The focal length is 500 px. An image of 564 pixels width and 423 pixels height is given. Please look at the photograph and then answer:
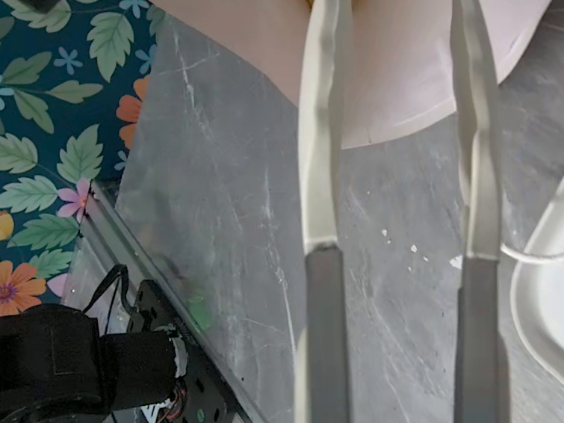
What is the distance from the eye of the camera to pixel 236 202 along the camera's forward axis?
47.7 cm

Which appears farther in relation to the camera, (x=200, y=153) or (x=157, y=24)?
(x=157, y=24)

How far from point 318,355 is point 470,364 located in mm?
26

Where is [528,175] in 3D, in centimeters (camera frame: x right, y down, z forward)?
(13.3, -1.9, 24.9)

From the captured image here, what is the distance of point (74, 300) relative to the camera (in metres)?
0.761

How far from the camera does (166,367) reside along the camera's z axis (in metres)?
0.486

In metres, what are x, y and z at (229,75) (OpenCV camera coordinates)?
(-0.042, -0.121, 0.506)

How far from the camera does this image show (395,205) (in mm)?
323

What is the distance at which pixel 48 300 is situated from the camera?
0.800m

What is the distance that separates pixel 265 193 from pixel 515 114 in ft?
0.761

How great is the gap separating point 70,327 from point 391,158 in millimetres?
286

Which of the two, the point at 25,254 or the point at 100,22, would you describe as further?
the point at 25,254

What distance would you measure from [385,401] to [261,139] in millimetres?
236

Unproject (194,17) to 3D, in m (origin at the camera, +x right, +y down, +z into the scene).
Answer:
(-0.033, -0.075, 0.225)

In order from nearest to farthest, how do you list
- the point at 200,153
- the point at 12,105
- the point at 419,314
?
1. the point at 419,314
2. the point at 200,153
3. the point at 12,105

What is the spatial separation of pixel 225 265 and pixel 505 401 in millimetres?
411

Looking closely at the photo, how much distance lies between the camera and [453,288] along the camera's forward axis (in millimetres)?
281

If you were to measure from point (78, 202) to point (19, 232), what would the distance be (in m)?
0.075

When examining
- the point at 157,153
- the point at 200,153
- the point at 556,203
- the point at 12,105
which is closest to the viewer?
the point at 556,203

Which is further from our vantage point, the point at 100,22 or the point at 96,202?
the point at 96,202

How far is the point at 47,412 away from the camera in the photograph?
0.413 m

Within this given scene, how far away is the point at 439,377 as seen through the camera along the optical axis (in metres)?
0.283

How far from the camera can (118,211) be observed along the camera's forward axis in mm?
689
